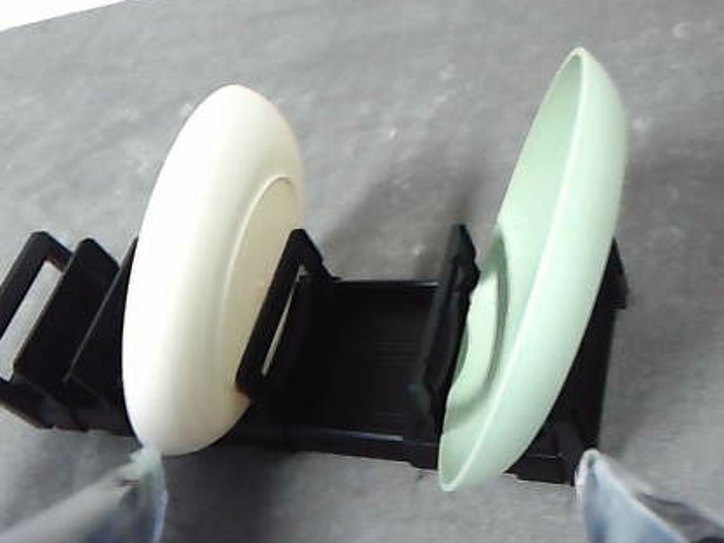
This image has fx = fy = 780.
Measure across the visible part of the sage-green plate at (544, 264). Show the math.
Physical size ≈ 16.2 cm
Opposite edges: (472, 485), (606, 73)
Size in the image = √((606 − 472)² + (485 − 73)²) = 433 px
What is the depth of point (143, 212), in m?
0.66
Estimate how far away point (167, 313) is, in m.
0.33
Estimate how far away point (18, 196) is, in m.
0.74
